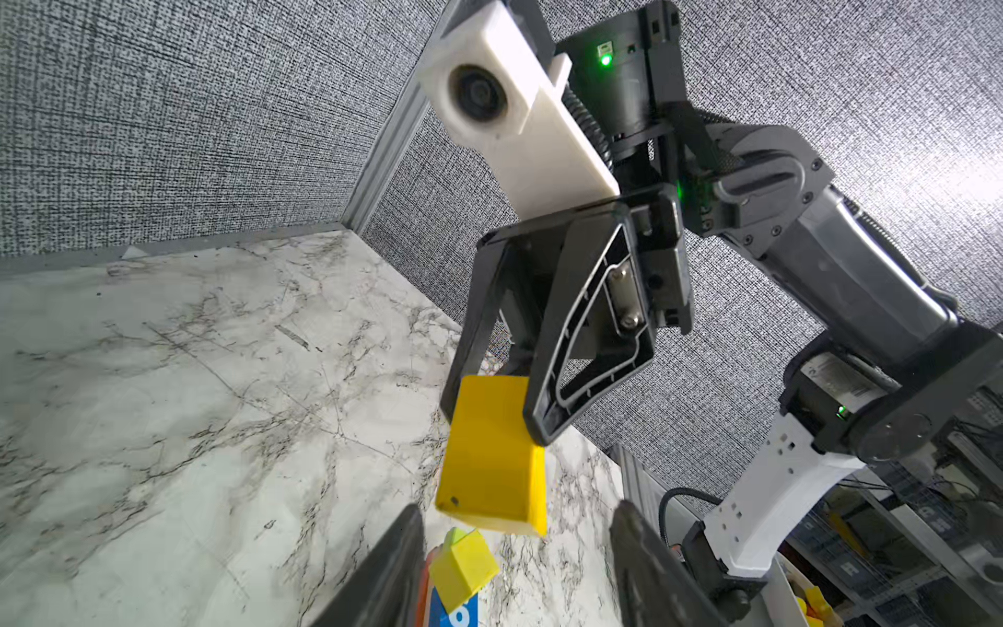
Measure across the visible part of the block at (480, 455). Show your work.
Physical size ≈ 3.1 cm
Opposite edges: (445, 455), (545, 456)
Size in pixels = √((545 - 445)² + (456 - 455)²) = 100 px
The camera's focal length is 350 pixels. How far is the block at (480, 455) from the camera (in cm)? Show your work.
Distance = focal length · physical size / size in pixels = 350 · 3.1 / 100 = 10.8 cm
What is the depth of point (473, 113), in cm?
12.4
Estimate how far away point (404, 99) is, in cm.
63.2
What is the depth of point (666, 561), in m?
0.071
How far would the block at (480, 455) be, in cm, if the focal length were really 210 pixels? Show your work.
Distance = focal length · physical size / size in pixels = 210 · 3.1 / 100 = 6.5 cm
